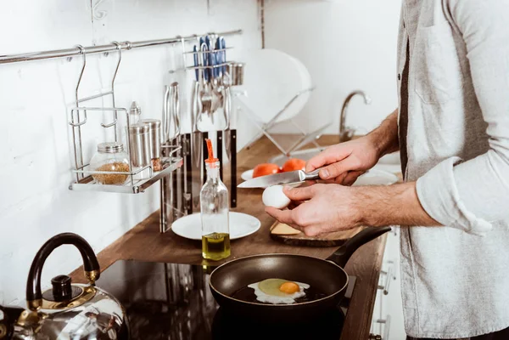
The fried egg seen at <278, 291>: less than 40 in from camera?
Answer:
Nope.
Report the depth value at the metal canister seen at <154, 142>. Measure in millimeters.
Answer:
1927 mm.
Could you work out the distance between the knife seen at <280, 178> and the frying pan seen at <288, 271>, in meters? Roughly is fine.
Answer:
0.18 m.
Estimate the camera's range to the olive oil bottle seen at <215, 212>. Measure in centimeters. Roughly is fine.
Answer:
198 cm.
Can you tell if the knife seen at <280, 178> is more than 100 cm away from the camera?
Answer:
Yep.
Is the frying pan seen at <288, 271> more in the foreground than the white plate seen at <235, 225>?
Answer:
Yep.
